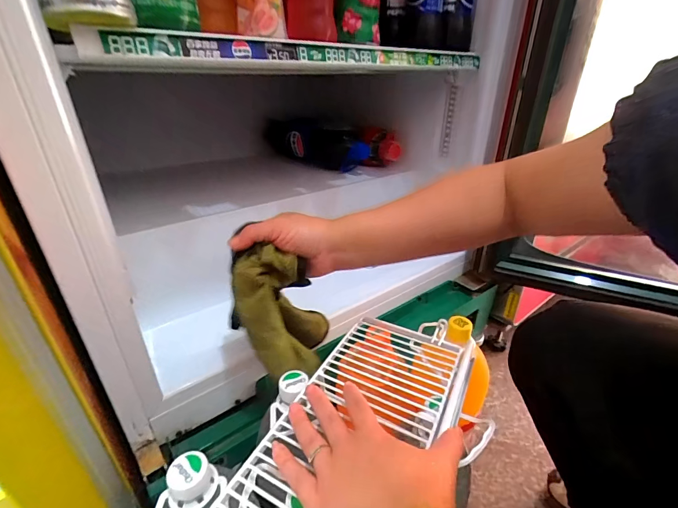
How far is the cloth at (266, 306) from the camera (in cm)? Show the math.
Opposite edges: (259, 242), (309, 376)
Actual size: about 16.5 cm
Size in the image = sqrt((309 - 259)^2 + (376 - 242)^2) = 143 px
Focal length: about 340 px
Distance from the camera = focal length * actual size / size in the image = 340 * 16.5 / 143 = 39.2 cm
